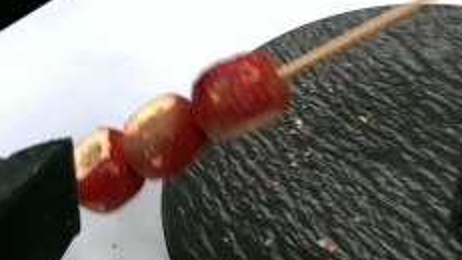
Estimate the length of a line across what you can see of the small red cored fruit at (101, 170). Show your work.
Real size ≈ 2.7 cm
Edge pixels: (85, 136), (119, 206)
Apparent size = √((119 − 85)² + (206 − 136)²) = 78 px
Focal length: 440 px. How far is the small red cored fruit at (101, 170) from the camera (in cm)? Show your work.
Distance from the camera = focal length × real size / apparent size = 440 × 2.7 / 78 = 15.2 cm
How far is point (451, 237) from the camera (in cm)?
16.7
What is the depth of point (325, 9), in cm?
31.0
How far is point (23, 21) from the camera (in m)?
0.445
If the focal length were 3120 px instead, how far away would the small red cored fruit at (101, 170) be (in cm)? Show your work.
Distance from the camera = focal length × real size / apparent size = 3120 × 2.7 / 78 = 108.0 cm
